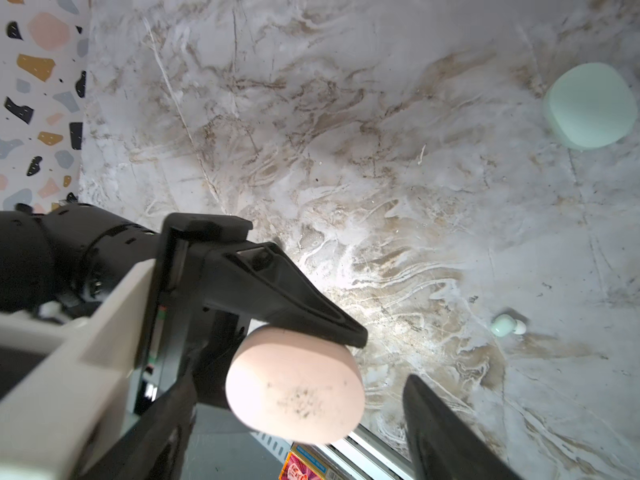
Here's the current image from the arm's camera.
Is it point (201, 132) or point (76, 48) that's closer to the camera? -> Point (201, 132) is closer to the camera.
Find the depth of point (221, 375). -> The depth is 0.139 m.
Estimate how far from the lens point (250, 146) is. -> It's 0.357 m away.
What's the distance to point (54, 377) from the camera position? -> 0.060 m, roughly.
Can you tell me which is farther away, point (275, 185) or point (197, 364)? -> Point (275, 185) is more distant.
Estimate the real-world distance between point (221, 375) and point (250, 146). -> My estimate is 0.290 m.
